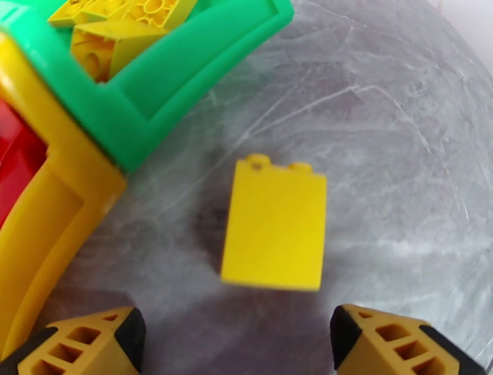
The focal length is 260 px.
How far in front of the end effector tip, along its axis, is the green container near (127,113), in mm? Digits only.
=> 18
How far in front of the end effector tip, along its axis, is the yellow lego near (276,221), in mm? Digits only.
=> 9
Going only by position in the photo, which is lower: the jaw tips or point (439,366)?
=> point (439,366)
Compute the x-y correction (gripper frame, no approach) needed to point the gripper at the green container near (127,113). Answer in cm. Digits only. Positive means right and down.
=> (-3.7, -7.3)
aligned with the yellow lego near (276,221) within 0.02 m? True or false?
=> false
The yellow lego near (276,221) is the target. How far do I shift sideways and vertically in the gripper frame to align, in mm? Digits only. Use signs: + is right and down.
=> (9, -40)
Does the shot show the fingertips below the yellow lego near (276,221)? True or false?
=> true
